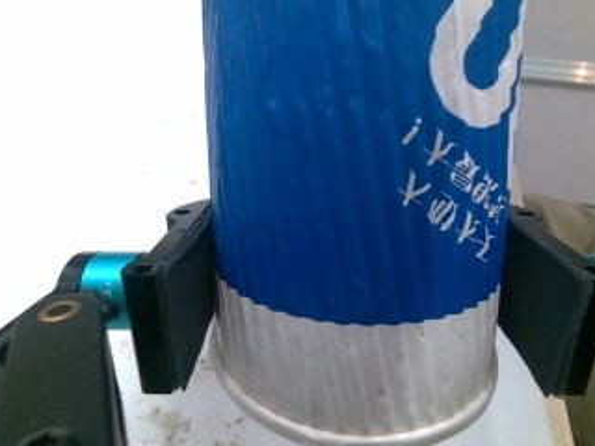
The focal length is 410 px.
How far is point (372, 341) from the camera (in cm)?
7.1
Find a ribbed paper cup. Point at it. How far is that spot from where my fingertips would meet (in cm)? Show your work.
Where the fingertips would meet: pixel (347, 248), depth ~ 11.4 cm
Ribbed paper cup: pixel (359, 88), depth ~ 6.0 cm
Forward = object depth - fingertip depth = 6.0 - 11.4 = -5.4 cm
Right of the fingertips ~ -0.3 cm
Down from the fingertips ~ -2.7 cm
Total distance = sqrt(forward**2 + right**2 + down**2) = sqrt((-5.4)**2 + (-0.3)**2 + (-2.7)**2) = 6.0 cm
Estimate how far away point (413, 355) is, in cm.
7.2
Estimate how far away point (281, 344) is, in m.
0.07
